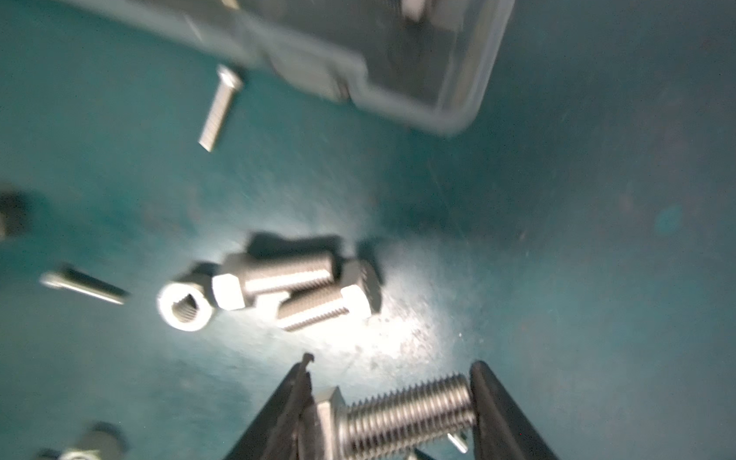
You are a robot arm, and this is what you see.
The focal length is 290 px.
Let me know the depth of the spot at pixel [601, 204]. Give it in inches.
5.2

Would the spot at pixel [204, 351] be more than 9 in from the camera in this shot?
no

Does the silver nut at [184, 307] lie farther from the camera than the silver hex bolt at [400, 417]?
yes

Say the depth of the spot at pixel [664, 416]. Give it in inches.
6.0

What's the range from the camera to the spot at pixel [63, 264] (inches)?
6.5

How far off is the spot at pixel [388, 7] from whoever took this picture (inches)?
4.7

how far away is the silver hex bolt at [400, 417] from the spot at pixel [675, 113]
Give it in inches.
6.5

Guess how far the spot at pixel [675, 113] is from the lens. Give it in inches.
4.7

